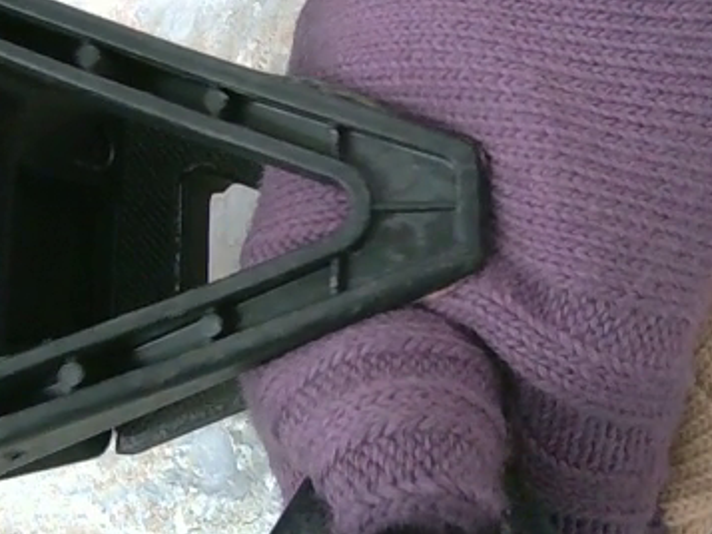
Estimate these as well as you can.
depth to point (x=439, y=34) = 9 cm
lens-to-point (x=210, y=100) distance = 9 cm
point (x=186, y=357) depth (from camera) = 9 cm
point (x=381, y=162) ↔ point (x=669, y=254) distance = 3 cm
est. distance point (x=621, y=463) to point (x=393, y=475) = 3 cm
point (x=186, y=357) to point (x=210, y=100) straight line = 3 cm
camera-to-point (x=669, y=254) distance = 8 cm
